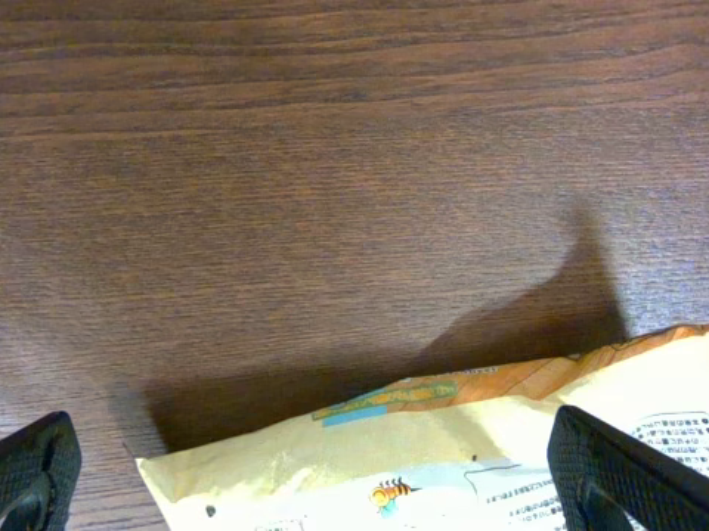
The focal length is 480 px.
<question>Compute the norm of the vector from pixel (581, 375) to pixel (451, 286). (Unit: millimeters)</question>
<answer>52 millimeters</answer>
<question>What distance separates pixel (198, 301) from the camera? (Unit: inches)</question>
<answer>6.4 inches</answer>
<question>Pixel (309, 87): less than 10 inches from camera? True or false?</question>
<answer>True</answer>
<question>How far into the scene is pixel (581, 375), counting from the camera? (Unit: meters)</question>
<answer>0.169 meters</answer>
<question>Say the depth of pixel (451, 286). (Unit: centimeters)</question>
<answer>17.4 centimeters</answer>
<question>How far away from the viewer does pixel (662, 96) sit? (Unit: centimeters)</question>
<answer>16.3 centimeters</answer>
